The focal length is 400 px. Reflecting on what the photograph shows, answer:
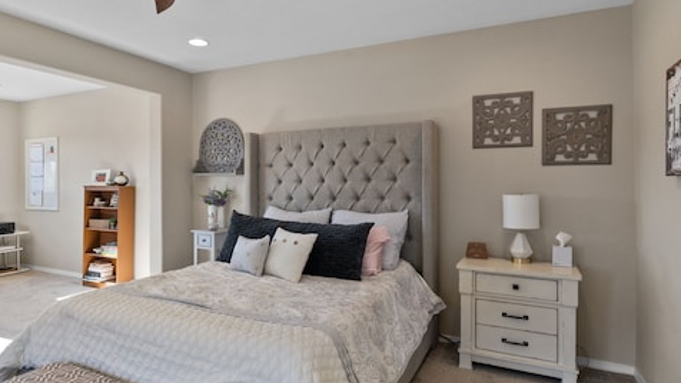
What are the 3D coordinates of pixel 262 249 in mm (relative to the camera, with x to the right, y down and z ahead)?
(-540, 395, 2700)

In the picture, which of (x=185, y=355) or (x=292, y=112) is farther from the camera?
(x=292, y=112)

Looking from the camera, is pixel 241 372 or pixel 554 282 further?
pixel 554 282

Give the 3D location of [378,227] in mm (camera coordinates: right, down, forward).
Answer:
(267, 270, 3017)

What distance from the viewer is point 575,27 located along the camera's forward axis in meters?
3.04

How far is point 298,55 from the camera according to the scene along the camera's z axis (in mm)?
3808

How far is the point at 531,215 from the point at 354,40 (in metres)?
1.96

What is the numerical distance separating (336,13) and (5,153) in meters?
5.69

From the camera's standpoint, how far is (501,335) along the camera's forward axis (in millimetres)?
2807

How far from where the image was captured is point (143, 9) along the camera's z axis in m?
2.72

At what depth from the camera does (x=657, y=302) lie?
246 cm

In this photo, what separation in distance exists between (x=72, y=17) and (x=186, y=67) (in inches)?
55.1

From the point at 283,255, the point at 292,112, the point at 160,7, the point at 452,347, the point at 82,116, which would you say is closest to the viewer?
the point at 160,7

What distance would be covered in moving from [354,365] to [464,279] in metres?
1.40

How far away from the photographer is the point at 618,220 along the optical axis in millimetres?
2941

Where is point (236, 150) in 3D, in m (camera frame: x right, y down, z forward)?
(-1.09, -0.42, 4.09)

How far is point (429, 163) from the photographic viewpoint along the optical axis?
10.4ft

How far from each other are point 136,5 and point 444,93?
2388 mm

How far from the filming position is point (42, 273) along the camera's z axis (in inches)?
212

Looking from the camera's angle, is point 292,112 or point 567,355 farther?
point 292,112

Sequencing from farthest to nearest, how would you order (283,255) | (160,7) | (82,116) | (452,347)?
1. (82,116)
2. (452,347)
3. (283,255)
4. (160,7)

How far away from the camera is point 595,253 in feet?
9.82

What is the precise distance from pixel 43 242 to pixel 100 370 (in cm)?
493
